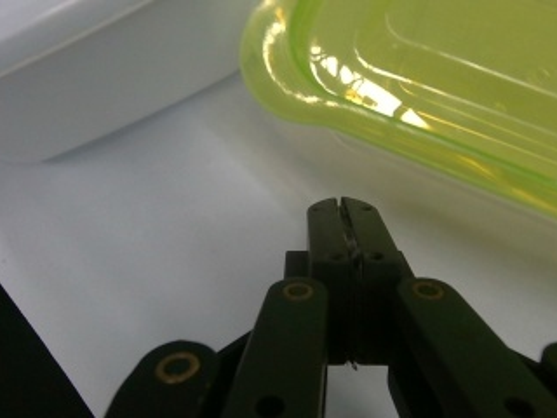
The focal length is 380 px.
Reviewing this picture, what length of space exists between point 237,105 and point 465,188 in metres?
0.09

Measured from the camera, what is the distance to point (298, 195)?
13.4cm

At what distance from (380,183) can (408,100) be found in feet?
0.11

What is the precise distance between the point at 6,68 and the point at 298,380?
90 millimetres

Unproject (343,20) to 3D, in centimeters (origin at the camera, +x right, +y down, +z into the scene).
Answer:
(2.5, -7.1, 14.0)

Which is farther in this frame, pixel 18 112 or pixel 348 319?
pixel 18 112

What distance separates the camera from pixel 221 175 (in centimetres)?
13.9

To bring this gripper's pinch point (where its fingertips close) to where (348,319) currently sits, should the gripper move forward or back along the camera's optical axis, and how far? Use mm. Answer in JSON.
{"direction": "back", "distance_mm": 36}

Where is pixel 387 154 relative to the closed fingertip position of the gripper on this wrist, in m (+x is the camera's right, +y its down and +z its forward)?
(0.021, -0.026, 0.019)

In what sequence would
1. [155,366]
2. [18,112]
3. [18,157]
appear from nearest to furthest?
[155,366] → [18,112] → [18,157]

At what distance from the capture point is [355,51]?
0.453 ft

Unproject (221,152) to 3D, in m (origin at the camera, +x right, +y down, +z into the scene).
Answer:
(-0.020, -0.021, 0.140)

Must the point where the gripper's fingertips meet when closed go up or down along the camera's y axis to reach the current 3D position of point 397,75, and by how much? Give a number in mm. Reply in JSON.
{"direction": "up", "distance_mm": 55}

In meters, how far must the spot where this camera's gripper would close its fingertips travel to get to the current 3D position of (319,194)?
0.03

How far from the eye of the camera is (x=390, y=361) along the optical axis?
2.88 inches

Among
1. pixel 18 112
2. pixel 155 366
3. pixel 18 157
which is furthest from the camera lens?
pixel 18 157

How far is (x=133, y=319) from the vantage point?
0.461 ft

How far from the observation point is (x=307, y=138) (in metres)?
0.14

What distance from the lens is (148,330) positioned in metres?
0.14

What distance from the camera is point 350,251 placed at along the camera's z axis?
8.1cm

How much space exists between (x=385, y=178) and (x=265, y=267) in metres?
0.05

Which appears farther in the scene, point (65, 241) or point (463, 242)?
point (65, 241)

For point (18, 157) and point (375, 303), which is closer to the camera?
point (375, 303)

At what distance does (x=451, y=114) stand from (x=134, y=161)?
11.7cm

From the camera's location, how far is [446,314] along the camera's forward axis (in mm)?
61

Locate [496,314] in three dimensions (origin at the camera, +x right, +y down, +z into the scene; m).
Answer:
(0.072, 0.035, 0.119)

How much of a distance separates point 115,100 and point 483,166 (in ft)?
0.40
